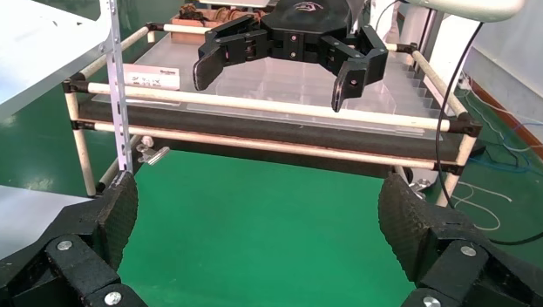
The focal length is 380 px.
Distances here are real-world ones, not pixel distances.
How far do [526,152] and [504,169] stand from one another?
14.42 inches

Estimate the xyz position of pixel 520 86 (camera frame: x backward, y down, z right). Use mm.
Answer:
(-2877, -477, 1780)

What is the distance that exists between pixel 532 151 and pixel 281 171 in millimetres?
2528

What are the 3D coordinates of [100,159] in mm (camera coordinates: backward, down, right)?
(-1977, 30, -925)

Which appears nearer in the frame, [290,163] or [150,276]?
[150,276]

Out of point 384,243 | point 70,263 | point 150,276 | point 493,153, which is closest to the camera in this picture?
point 70,263

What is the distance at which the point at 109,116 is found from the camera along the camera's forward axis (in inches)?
40.81

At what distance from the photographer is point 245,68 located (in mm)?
1284

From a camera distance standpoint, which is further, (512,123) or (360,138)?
(512,123)

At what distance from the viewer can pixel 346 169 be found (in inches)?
41.42

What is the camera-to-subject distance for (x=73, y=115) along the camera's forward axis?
40.57 inches

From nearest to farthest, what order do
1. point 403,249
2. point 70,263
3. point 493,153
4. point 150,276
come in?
point 70,263 < point 403,249 < point 150,276 < point 493,153

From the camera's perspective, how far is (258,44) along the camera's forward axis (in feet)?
1.05

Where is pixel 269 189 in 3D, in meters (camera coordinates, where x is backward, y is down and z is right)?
(-0.753, 0.072, -0.005)

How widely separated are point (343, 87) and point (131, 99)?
905mm

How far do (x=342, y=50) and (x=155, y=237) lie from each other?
45.7 cm

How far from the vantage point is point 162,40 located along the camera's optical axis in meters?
1.46

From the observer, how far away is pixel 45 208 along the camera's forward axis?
31.41 inches

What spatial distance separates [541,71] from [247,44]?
10.006ft

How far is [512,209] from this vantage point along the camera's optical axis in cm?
211.4

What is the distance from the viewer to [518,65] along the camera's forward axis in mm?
2937

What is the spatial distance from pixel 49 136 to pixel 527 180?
9.714ft

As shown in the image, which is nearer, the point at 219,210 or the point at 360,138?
the point at 219,210
